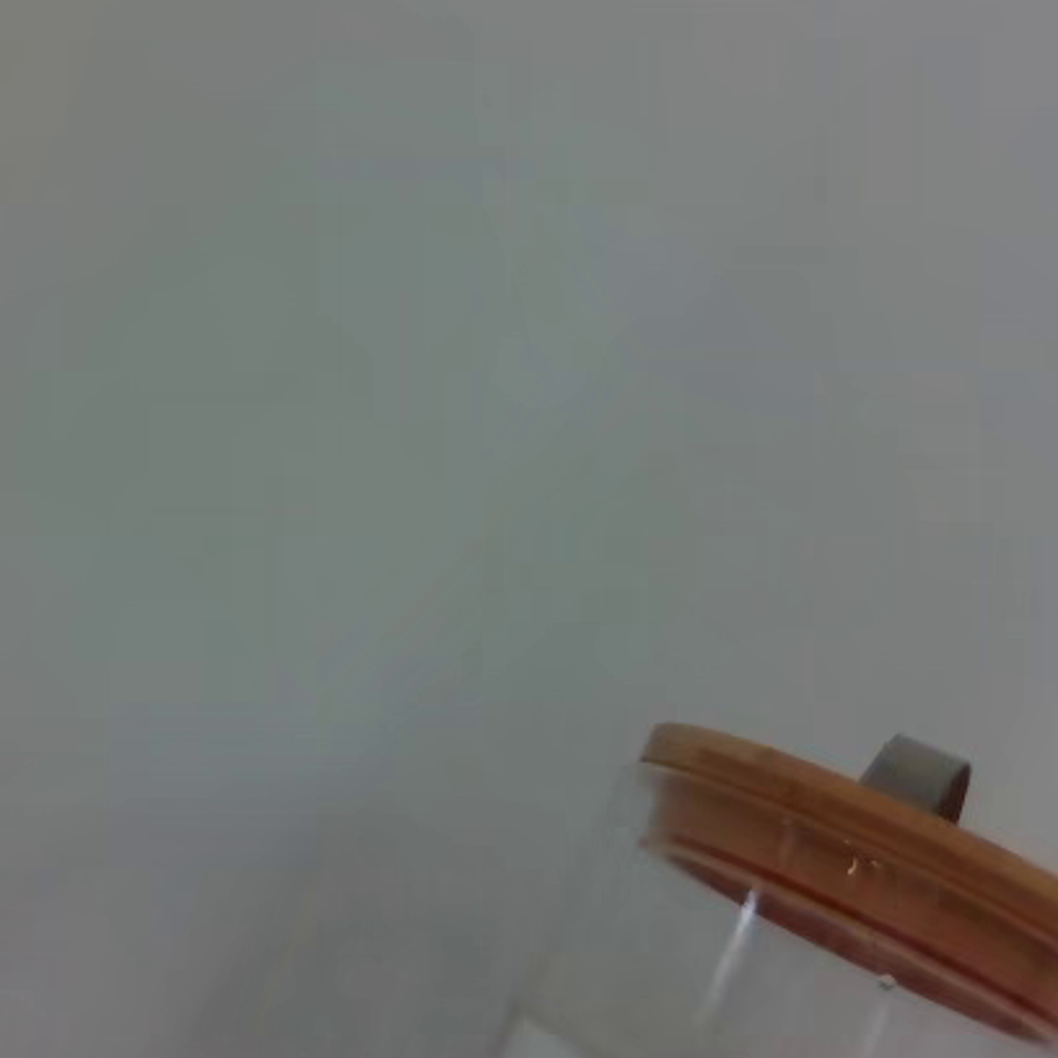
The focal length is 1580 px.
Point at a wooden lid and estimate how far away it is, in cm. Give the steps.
Position in the image: (890, 885)
Opposite edges: (856, 960), (925, 814)
Span in pixels = √((925 - 856)² + (960 - 814)²) = 161 px
Actual span ≈ 4.0 cm
Depth = focal length × actual span / span in pixels = 1580 × 4.0 / 161 = 39.3 cm
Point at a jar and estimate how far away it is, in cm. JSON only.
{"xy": [792, 942], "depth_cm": 39.8}
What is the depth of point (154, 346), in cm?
56.4
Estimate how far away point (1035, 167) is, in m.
0.628
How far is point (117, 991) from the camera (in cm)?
53.8
